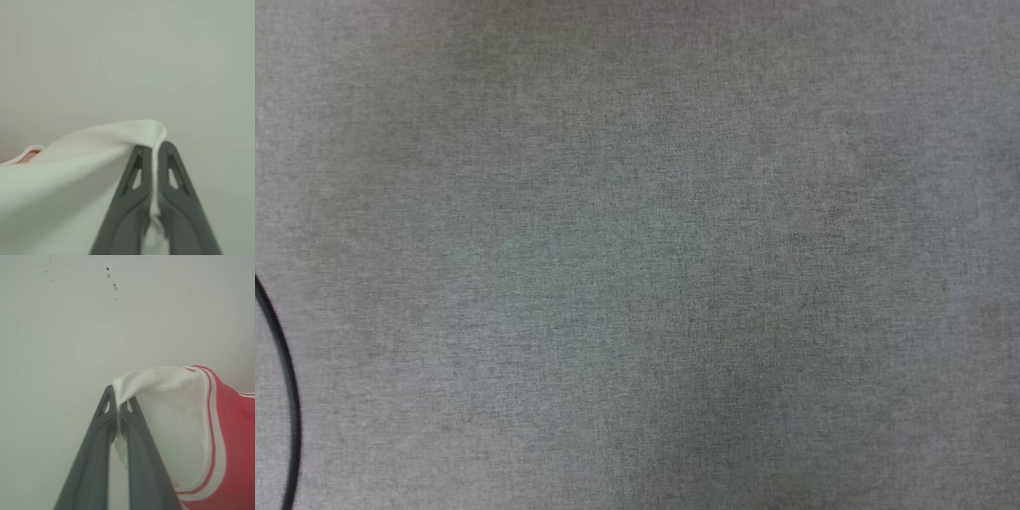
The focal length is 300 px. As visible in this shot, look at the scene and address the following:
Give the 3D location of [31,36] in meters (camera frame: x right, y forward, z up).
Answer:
(-0.094, 0.299, 0.090)

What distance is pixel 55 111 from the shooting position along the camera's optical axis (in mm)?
322

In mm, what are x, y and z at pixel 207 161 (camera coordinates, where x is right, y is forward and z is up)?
(84, 307, -35)

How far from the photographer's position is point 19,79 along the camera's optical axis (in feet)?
1.04

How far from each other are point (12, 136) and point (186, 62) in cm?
20.8

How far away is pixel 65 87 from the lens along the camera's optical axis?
31.0cm

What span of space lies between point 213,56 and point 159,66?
5.2 centimetres

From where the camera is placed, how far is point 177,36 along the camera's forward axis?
273 millimetres

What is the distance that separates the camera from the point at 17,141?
34.3cm

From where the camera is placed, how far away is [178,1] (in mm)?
263

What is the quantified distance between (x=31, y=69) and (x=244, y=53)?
21.0 cm

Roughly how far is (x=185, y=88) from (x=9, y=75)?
18.3 centimetres

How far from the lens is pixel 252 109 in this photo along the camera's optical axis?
281 mm

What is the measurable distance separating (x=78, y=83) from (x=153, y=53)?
3.26 inches

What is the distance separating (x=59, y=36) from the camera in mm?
294

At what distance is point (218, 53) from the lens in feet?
0.89

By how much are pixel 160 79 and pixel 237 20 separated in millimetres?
87

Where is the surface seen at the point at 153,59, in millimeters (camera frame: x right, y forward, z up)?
(25, 284, 66)
